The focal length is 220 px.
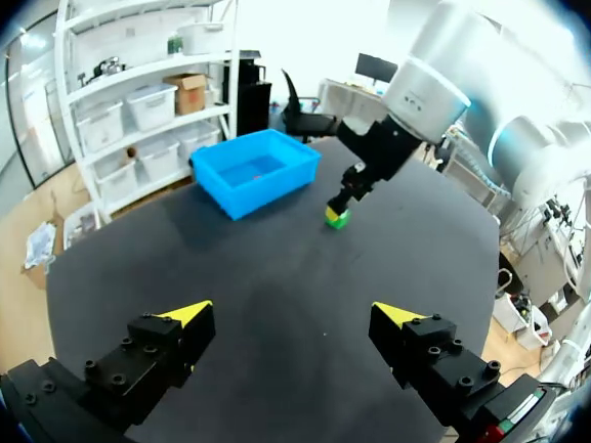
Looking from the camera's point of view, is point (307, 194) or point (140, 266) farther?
point (307, 194)

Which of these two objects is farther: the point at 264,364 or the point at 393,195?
the point at 393,195

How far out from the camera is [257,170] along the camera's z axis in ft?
1.638

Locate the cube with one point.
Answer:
(336, 219)

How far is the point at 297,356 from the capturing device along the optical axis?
23.4cm

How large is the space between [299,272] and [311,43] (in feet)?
8.831

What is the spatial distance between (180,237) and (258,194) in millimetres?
159

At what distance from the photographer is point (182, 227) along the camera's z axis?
349 mm

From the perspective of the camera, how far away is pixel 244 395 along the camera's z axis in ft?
0.616

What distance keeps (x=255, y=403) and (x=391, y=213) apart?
1.490 feet

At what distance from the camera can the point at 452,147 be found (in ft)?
6.202

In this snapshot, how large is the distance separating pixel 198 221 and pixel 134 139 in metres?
1.096

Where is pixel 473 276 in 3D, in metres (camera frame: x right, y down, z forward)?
(0.412, 0.124, 0.360)

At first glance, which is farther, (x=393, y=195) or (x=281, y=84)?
(x=281, y=84)

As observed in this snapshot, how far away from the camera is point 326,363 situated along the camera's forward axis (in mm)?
230

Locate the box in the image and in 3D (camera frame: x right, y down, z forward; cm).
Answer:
(241, 192), at (-8.9, -4.8, 34.7)

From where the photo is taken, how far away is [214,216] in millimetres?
380

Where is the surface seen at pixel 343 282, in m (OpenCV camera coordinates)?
(0.075, 0.095, 0.322)

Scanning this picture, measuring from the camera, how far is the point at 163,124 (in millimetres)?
1043
